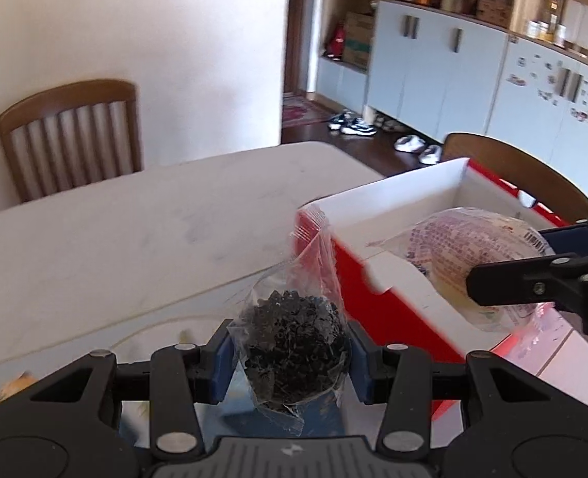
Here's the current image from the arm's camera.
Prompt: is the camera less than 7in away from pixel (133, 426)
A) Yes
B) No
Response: B) No

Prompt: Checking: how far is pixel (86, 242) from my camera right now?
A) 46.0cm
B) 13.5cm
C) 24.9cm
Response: A) 46.0cm

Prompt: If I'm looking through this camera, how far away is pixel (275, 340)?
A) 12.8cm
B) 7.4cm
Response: A) 12.8cm

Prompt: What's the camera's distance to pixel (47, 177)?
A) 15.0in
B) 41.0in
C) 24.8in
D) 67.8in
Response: B) 41.0in

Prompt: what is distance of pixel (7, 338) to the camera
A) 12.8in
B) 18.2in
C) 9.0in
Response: A) 12.8in

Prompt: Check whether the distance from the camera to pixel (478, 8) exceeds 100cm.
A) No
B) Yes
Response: B) Yes

